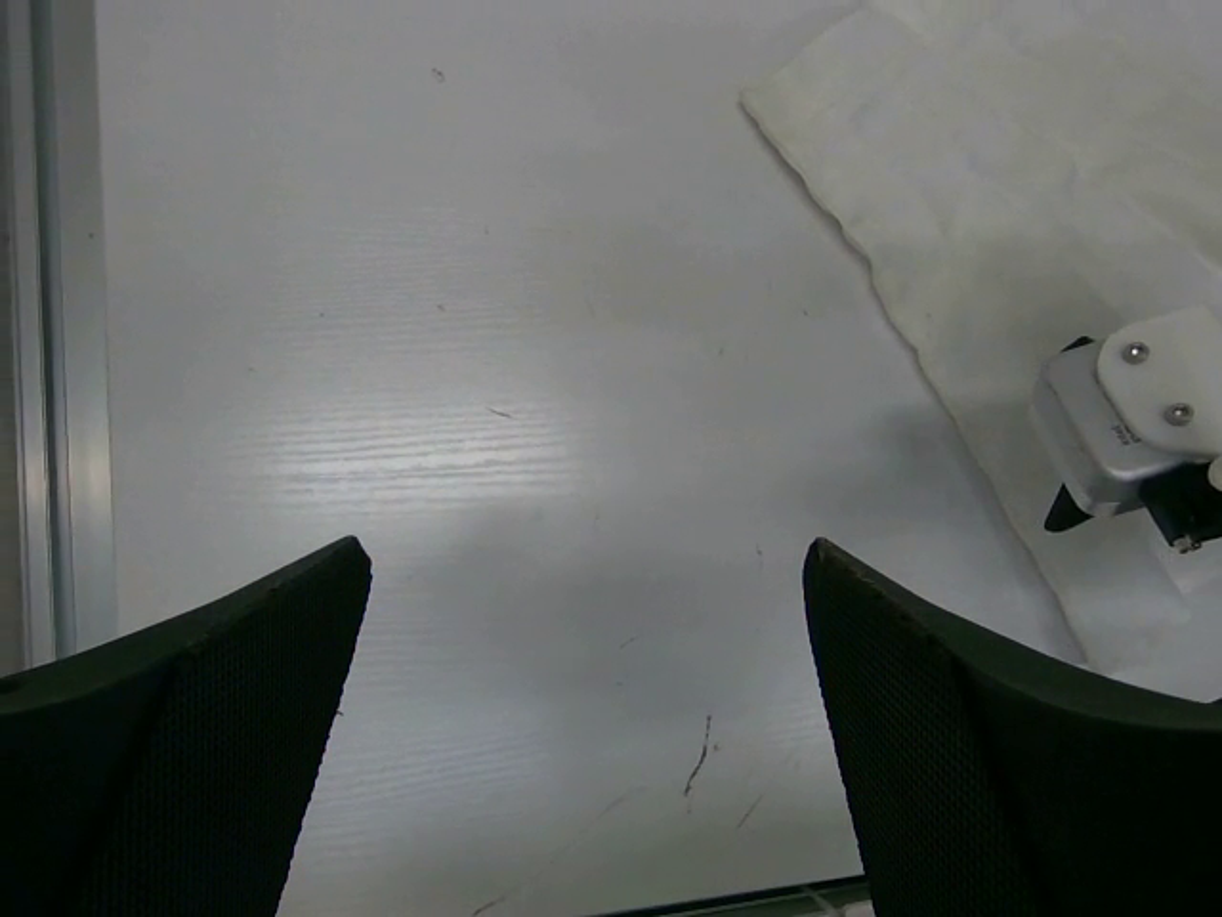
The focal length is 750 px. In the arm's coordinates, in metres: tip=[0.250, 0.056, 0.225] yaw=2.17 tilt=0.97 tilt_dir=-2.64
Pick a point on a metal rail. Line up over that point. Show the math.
Metal rail: at (46, 325)
Where the gripper would land: (535, 537)
Gap right in the image ≈ -0.227 m
Gap up in the image ≈ 0.095 m
Image right, in the arm's axes = (cos(yaw), sin(yaw)) = (cos(2.17), sin(2.17)) = (-0.564, 0.826)
Image up, in the arm's axes = (-sin(yaw), cos(yaw)) = (-0.826, -0.564)
Move = gap right × image right + gap up × image up = -0.227 × (-0.564, 0.826) + 0.095 × (-0.826, -0.564) = (0.050, -0.241) m
Target = tip + move = (0.250, 0.056) + (0.050, -0.241) = (0.300, -0.185) m
Distance to move = √(0.050² + (-0.241)²) = 0.246 m
Lined up to begin with (within 0.02 m)? 0.246 ≥ 0.02, so no
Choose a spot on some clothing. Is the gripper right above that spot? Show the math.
Clothing: at (993, 172)
Where the gripper would land: (535, 537)
Gap right in the image ≈ 0.247 m
Gap up in the image ≈ 0.203 m
Image right, in the arm's axes = (cos(yaw), sin(yaw)) = (cos(2.17), sin(2.17)) = (-0.564, 0.826)
Image up, in the arm's axes = (-sin(yaw), cos(yaw)) = (-0.826, -0.564)
Move = gap right × image right + gap up × image up = 0.247 × (-0.564, 0.826) + 0.203 × (-0.826, -0.564) = (-0.307, 0.090) m
Target = tip + move = (0.250, 0.056) + (-0.307, 0.090) = (-0.057, 0.146) m
Distance to move = √((-0.307)² + 0.090²) = 0.320 m
Lined up (within 0.02 m)? 0.320 ≥ 0.02, so no
